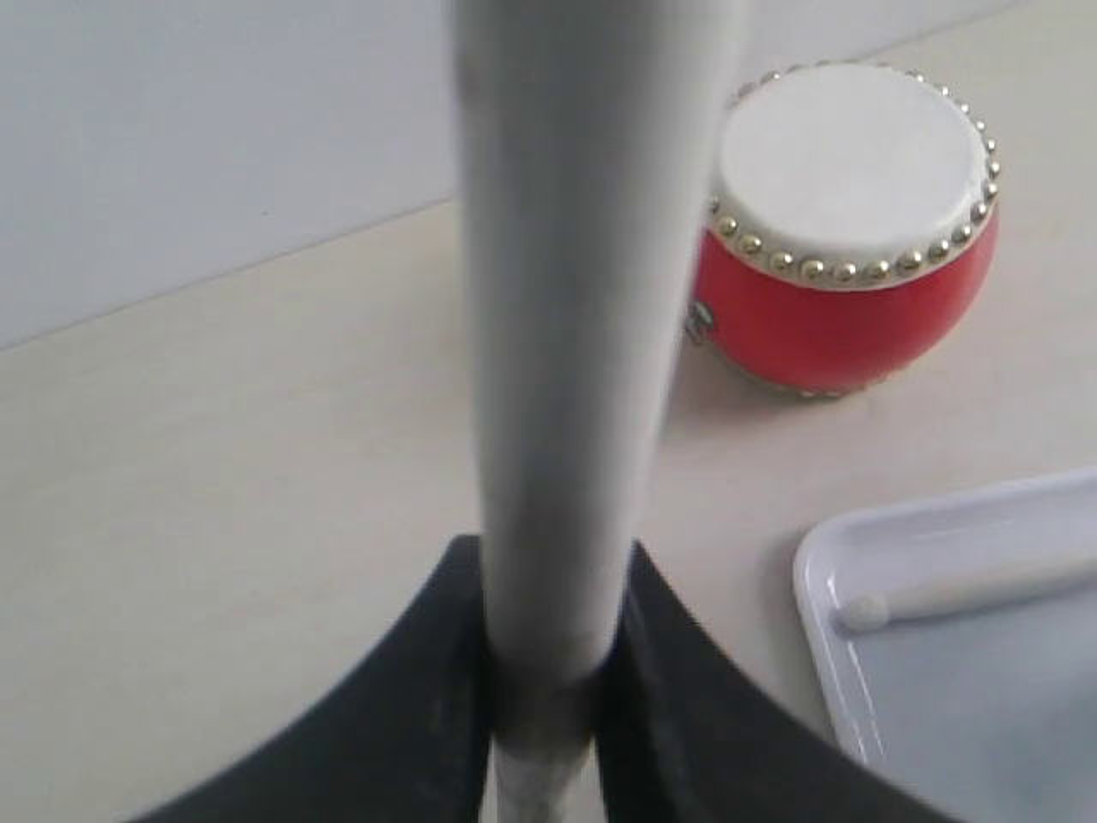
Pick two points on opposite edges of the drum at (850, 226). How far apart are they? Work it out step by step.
Physical span ≈ 14.8 cm
Opposite edges: (821, 394), (879, 66)
Span in pixels = sqrt((879 - 821)^2 + (394 - 66)^2) = 333 px
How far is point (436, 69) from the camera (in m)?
0.44
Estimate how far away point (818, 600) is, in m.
0.36
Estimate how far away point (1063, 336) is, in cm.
41.6
